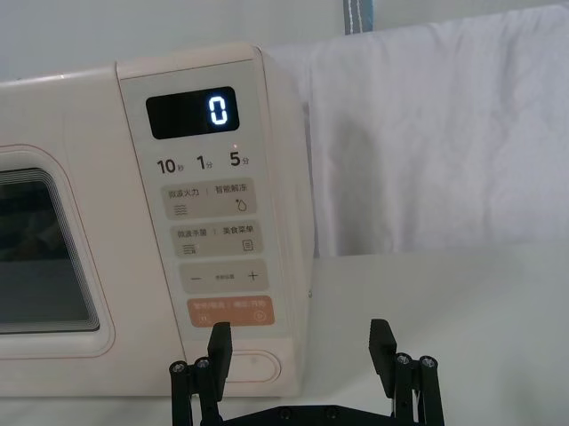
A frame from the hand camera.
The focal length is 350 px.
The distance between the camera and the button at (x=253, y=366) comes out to 248 mm.
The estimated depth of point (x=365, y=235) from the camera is 565 mm.
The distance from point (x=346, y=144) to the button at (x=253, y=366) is 371 mm.
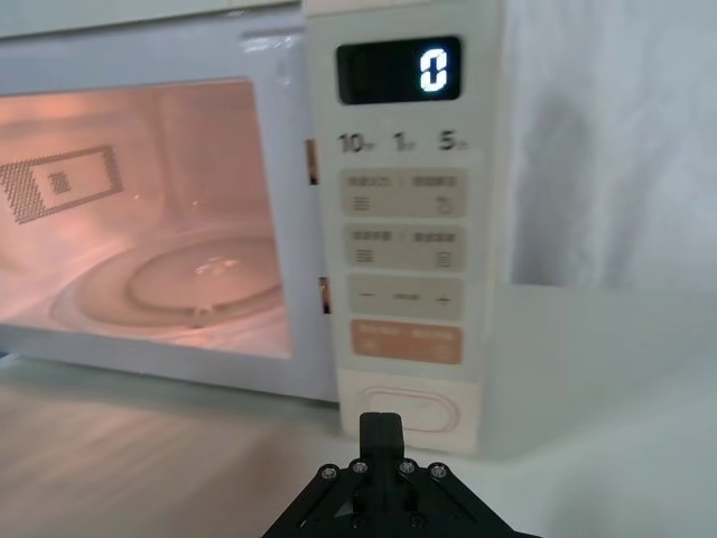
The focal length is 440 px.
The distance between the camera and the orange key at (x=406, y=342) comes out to 231 mm.
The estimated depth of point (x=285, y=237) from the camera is 227 mm.
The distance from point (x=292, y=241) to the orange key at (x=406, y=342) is 79 mm.
